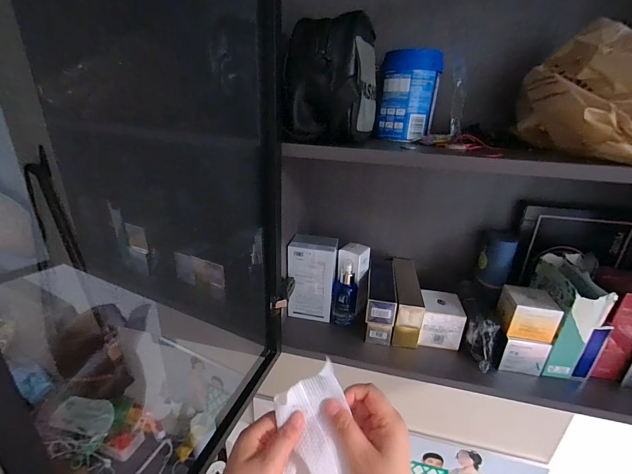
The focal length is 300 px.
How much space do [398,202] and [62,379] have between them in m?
1.41

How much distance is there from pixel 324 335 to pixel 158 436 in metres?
1.00

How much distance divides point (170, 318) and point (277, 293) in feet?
3.36

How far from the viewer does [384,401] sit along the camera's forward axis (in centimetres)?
32.0

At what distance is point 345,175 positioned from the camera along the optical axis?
0.71m

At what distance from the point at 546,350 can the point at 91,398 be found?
1409 millimetres

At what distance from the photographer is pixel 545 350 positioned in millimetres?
519

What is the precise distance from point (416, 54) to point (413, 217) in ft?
1.15

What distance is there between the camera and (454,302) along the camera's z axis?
597mm

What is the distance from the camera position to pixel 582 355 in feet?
1.70

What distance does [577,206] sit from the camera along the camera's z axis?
0.65 metres

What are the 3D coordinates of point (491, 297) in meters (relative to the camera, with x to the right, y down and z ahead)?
(0.367, 0.127, 0.637)

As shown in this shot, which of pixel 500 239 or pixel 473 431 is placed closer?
pixel 500 239

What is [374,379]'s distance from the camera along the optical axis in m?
1.16

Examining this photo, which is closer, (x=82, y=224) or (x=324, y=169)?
(x=324, y=169)

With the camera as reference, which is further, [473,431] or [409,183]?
[473,431]

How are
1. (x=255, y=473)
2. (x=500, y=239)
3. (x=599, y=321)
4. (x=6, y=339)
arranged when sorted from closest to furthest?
1. (x=255, y=473)
2. (x=599, y=321)
3. (x=500, y=239)
4. (x=6, y=339)

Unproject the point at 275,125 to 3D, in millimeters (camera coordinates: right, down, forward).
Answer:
(-55, -150, 410)

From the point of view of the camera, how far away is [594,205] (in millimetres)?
632

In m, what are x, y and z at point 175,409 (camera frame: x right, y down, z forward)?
(-0.566, 0.691, 1.222)

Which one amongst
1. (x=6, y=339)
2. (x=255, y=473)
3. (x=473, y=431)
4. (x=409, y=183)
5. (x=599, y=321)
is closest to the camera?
(x=255, y=473)

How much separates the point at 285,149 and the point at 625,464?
168.5 centimetres

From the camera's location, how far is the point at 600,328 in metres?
0.49
